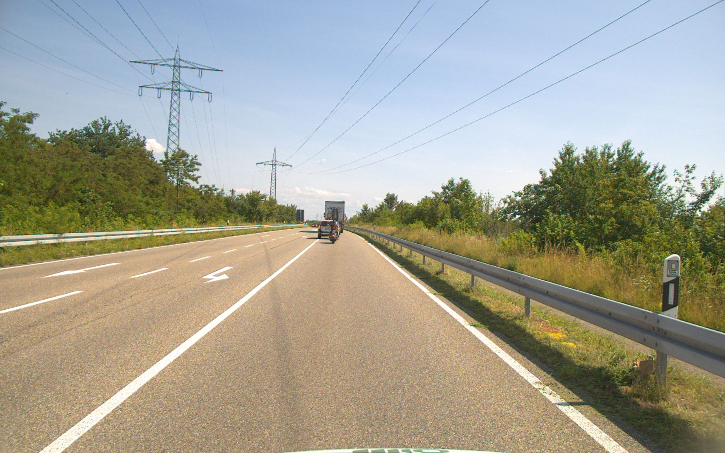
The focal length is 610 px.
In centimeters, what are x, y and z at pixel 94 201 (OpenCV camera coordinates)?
(-2027, -150, 4513)

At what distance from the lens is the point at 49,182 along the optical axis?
39.5 m

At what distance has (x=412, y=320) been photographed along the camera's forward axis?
955 cm

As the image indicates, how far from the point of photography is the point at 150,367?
20.1ft

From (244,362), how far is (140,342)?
68.4 inches

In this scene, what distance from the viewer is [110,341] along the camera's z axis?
7.57 meters

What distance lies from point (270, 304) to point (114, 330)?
3.35 m

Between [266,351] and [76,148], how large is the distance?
50.9 m

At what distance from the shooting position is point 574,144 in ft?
142

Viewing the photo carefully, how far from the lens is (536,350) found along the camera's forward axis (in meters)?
7.26

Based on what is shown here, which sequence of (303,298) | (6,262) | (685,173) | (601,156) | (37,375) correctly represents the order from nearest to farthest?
(37,375) < (303,298) < (6,262) < (685,173) < (601,156)

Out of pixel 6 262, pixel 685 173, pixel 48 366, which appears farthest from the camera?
pixel 685 173

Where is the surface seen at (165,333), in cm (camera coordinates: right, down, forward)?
(-271, 140, 811)

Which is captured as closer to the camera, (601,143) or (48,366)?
(48,366)

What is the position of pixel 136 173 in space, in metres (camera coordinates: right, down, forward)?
(-19.98, -4.06, 52.43)

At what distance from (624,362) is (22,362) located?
633 cm

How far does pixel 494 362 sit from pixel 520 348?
2.65 feet

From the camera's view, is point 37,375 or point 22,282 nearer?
point 37,375

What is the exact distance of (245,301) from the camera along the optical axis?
11480 mm

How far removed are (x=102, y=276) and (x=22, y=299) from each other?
4.38 metres

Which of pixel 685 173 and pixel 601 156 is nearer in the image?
pixel 685 173

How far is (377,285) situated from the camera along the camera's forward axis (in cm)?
1469

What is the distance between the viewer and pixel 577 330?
8928 millimetres
